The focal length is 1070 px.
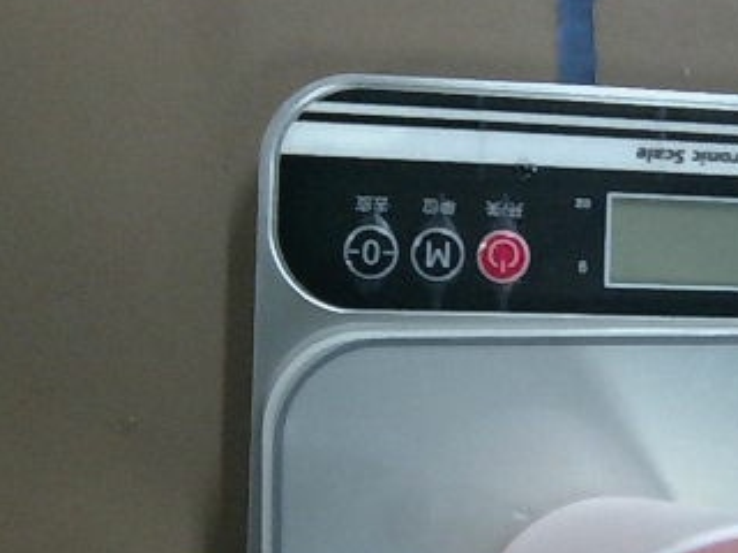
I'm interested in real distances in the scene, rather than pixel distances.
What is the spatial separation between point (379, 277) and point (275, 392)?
3.5 cm

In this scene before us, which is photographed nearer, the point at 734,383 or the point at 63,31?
the point at 734,383

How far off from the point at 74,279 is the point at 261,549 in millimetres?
77

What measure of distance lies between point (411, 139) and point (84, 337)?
0.09 m

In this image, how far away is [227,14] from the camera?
25.5 cm

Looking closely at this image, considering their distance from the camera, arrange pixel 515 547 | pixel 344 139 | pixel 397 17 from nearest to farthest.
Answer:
pixel 515 547 < pixel 344 139 < pixel 397 17

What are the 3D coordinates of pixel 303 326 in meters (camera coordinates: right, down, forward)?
(-0.014, 0.011, 0.235)

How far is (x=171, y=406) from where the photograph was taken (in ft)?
0.83

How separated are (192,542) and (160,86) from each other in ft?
0.34

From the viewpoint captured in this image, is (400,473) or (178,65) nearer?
(400,473)

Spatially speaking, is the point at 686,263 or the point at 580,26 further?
the point at 580,26

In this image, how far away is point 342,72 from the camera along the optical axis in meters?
0.26

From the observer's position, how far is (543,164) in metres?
0.24

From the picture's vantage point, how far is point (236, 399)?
0.25 metres

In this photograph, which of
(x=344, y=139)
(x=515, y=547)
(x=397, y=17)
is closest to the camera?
(x=515, y=547)

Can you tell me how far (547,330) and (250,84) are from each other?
0.300ft

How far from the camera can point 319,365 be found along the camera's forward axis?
0.22m

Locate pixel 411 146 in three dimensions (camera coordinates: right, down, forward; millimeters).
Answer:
(9, -29, 236)

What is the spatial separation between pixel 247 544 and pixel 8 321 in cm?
7.4

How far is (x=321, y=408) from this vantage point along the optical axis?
0.724ft

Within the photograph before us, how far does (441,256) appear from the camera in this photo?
0.24m

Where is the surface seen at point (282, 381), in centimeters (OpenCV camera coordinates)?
(-1.7, 2.1, 22.0)

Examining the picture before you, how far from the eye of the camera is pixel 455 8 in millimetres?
258
